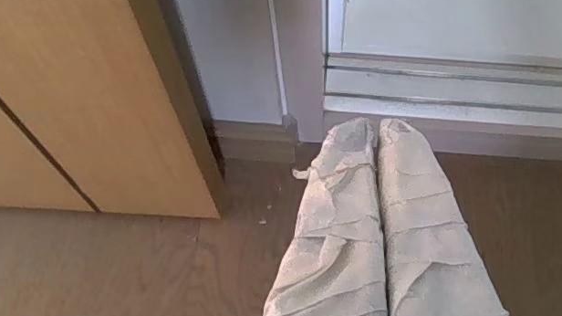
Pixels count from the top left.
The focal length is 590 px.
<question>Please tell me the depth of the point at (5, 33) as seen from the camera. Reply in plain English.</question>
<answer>The point at (5, 33) sits 0.436 m from the camera.</answer>
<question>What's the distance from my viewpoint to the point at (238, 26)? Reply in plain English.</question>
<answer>By my estimate, the point at (238, 26) is 0.578 m from the camera.</answer>
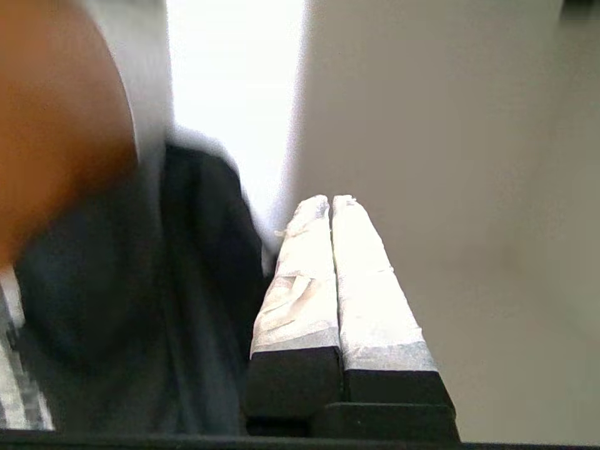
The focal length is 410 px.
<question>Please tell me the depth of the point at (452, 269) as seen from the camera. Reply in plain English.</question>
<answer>The point at (452, 269) sits 0.758 m from the camera.</answer>
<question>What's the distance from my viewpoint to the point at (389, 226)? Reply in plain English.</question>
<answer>By my estimate, the point at (389, 226) is 0.672 m from the camera.</answer>
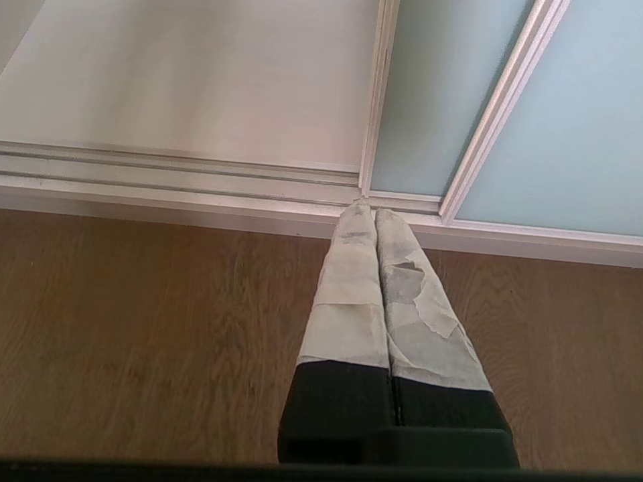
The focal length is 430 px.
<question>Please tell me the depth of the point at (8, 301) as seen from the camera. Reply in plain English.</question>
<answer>The point at (8, 301) sits 0.727 m from the camera.</answer>
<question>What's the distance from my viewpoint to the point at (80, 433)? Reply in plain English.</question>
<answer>By my estimate, the point at (80, 433) is 0.642 m from the camera.</answer>
